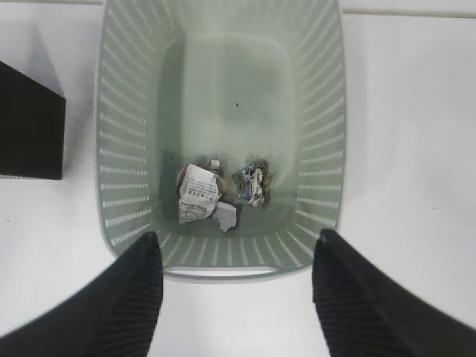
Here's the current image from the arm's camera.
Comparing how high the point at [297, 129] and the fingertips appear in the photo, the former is higher.
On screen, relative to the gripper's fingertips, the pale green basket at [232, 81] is higher.
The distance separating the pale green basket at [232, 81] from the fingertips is 9 inches.
